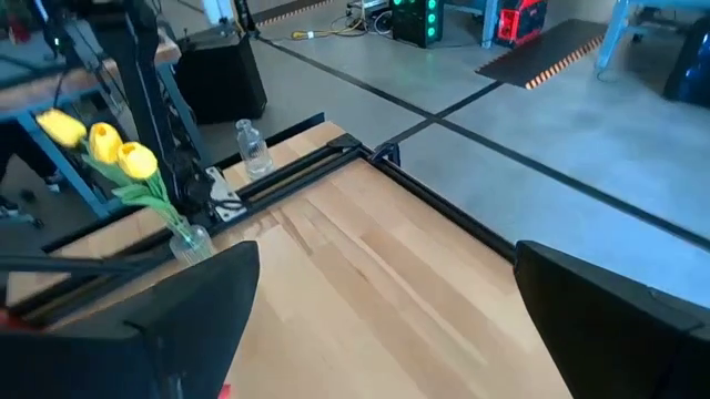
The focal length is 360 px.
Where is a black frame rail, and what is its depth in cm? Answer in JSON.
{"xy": [70, 295], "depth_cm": 63.0}
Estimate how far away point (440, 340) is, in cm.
49.6
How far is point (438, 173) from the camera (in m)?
2.053
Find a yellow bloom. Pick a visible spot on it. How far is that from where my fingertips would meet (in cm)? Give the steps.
Where the fingertips would meet: pixel (388, 258), depth ~ 10.9 cm
Yellow bloom: pixel (137, 159), depth ~ 38.5 cm
Forward = object depth - fingertip depth = 38.5 - 10.9 = 27.6 cm
Right of the fingertips ~ -24.3 cm
Down from the fingertips ~ -5.9 cm
Distance = sqrt(forward**2 + right**2 + down**2) = sqrt(27.6**2 + (-24.3)**2 + (-5.9)**2) = 37.2 cm
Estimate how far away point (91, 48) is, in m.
1.630
